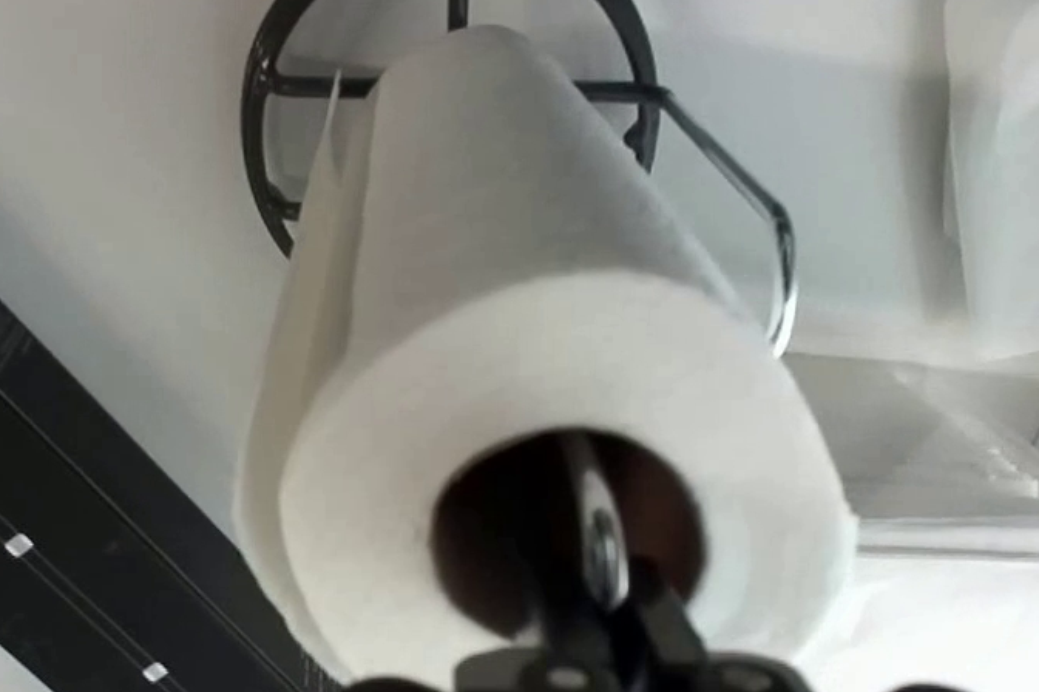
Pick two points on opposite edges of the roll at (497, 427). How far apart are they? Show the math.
True size ≈ 8.4 cm
Edge pixels: (269, 593), (717, 269)
Size in the image = √((717 - 269)² + (593 - 269)²) = 553 px
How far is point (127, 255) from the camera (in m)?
0.49
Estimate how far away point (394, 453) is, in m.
0.17
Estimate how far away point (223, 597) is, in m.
0.52
